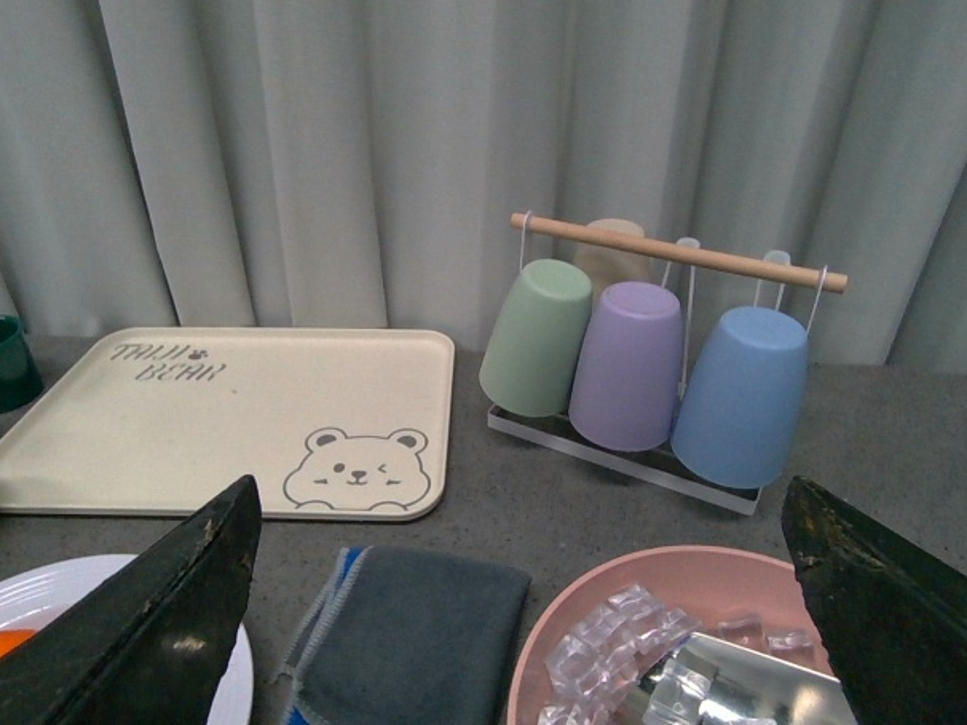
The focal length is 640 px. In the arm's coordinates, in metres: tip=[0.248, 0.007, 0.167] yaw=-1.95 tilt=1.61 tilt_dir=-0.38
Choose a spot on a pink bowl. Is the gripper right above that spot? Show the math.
Pink bowl: pixel (580, 609)
Going straight down, the gripper lands: below the picture
Gap right in the picture ≈ 0.046 m
Gap up in the picture ≈ 0.136 m
Picture right, in the arm's axes = (cos(yaw), sin(yaw)) = (cos(-1.95), sin(-1.95)) = (-0.370, -0.929)
Picture up, in the arm's axes = (-sin(yaw), cos(yaw)) = (0.929, -0.370)
Move = gap right × picture right + gap up × picture up = 0.046 × (-0.370, -0.929) + 0.136 × (0.929, -0.370) = (0.109, -0.093) m
New position = tip + move = (0.248, 0.007) + (0.109, -0.093) = (0.357, -0.086) m
Distance to move = √(0.109² + (-0.093)²) = 0.143 m
Lined up (within 0.02 m)? 0.143 ≥ 0.02, so no
